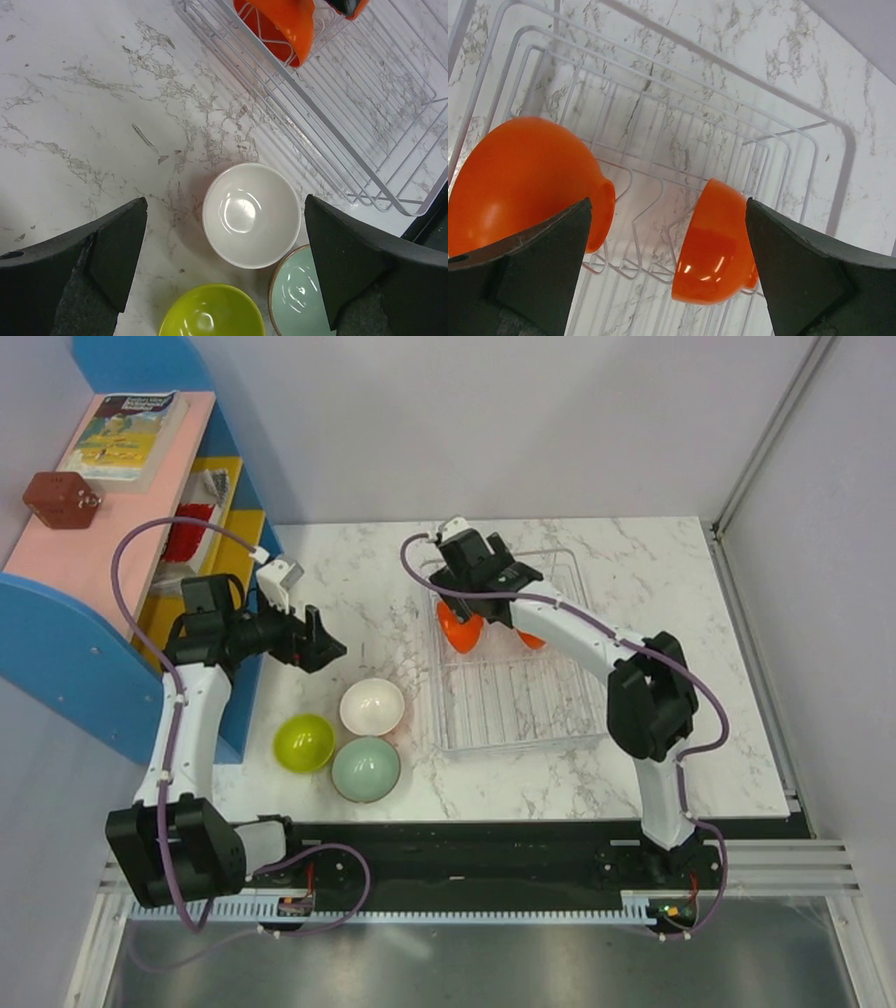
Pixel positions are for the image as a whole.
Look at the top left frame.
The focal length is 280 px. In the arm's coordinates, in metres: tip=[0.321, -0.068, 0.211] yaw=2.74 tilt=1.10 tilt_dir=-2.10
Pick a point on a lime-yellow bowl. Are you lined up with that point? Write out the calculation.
Lime-yellow bowl: pixel (209, 317)
Spot straight below the gripper: (190, 216)
Gap right in the picture ≈ 0.021 m
Gap up in the picture ≈ -0.113 m
Picture right, in the arm's axes = (cos(yaw), sin(yaw)) = (cos(2.74), sin(2.74)) = (-0.920, 0.391)
Picture up, in the arm's axes = (-sin(yaw), cos(yaw)) = (-0.391, -0.920)
Move = gap right × picture right + gap up × picture up = 0.021 × (-0.920, 0.391) + (-0.113) × (-0.391, -0.920) = (0.025, 0.112) m
New position = tip + move = (0.321, -0.068) + (0.025, 0.112) = (0.346, 0.044) m
Distance to move = √(0.025² + 0.112²) = 0.115 m
Lined up (within 0.02 m)? 0.115 ≥ 0.02, so no
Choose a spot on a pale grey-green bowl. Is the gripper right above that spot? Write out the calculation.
Pale grey-green bowl: pixel (303, 296)
Spot straight below the gripper: (190, 216)
Gap right in the picture ≈ 0.135 m
Gap up in the picture ≈ -0.099 m
Picture right, in the arm's axes = (cos(yaw), sin(yaw)) = (cos(2.74), sin(2.74)) = (-0.920, 0.391)
Picture up, in the arm's axes = (-sin(yaw), cos(yaw)) = (-0.391, -0.920)
Move = gap right × picture right + gap up × picture up = 0.135 × (-0.920, 0.391) + (-0.099) × (-0.391, -0.920) = (-0.085, 0.144) m
New position = tip + move = (0.321, -0.068) + (-0.085, 0.144) = (0.236, 0.076) m
Distance to move = √((-0.085)² + 0.144²) = 0.167 m
Lined up (within 0.02 m)? 0.167 ≥ 0.02, so no
